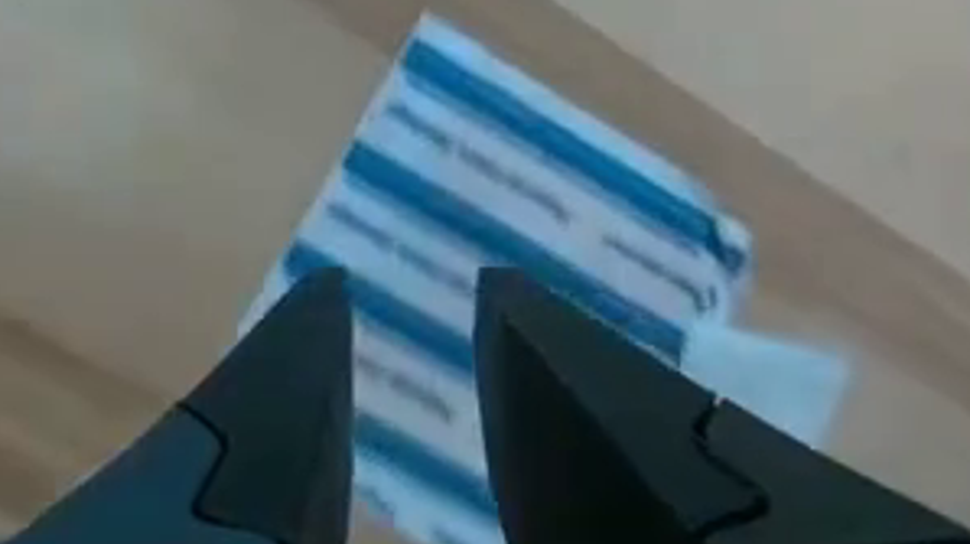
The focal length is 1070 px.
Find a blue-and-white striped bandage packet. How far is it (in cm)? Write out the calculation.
Position in the image: (483, 180)
Endpoints: (365, 502), (602, 124)
Span in the image = √((602 − 365)² + (502 − 124)²) = 446 px
Actual span ≈ 6.1 cm
Distance = focal length × actual span / span in the image = 1070 × 6.1 / 446 = 14.6 cm
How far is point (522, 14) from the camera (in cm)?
14.7
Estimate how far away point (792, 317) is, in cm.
15.1
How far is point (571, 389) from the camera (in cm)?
8.0
